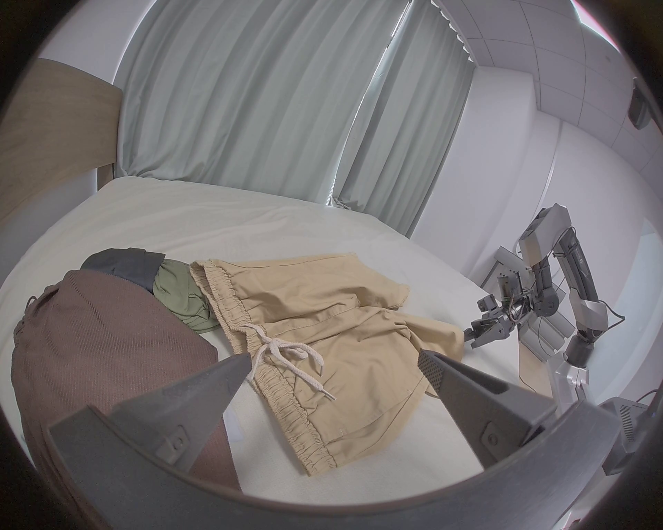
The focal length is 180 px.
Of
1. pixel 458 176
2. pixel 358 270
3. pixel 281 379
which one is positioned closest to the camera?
pixel 281 379

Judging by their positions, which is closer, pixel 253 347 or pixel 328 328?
pixel 253 347

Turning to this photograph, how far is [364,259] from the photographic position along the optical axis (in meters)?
0.620

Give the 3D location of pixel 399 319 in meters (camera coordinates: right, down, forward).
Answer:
(0.132, 0.105, 0.327)

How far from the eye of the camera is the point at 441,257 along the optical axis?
202.8cm

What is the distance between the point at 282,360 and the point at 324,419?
7.9 centimetres

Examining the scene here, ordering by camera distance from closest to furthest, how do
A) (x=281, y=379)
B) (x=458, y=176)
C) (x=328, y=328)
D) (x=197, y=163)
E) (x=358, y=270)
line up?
(x=281, y=379), (x=328, y=328), (x=358, y=270), (x=197, y=163), (x=458, y=176)

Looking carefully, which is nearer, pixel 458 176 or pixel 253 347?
pixel 253 347

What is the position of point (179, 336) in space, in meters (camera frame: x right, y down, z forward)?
(-0.174, 0.081, 0.158)

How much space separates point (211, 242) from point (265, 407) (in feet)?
1.201

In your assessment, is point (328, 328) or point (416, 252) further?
point (416, 252)

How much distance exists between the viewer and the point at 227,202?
26.29 inches

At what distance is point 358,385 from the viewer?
0.210 m

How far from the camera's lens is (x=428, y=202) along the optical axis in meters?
2.002

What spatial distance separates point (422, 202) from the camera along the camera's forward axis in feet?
6.574

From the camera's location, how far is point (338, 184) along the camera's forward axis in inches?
53.70

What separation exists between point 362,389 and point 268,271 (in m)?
0.273

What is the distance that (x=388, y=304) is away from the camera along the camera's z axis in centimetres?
36.8

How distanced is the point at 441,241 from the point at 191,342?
2433mm

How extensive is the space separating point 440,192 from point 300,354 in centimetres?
239.7

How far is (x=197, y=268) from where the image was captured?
0.758ft

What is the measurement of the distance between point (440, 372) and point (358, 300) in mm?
258

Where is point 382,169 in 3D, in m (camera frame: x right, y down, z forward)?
(0.474, -0.894, 1.520)
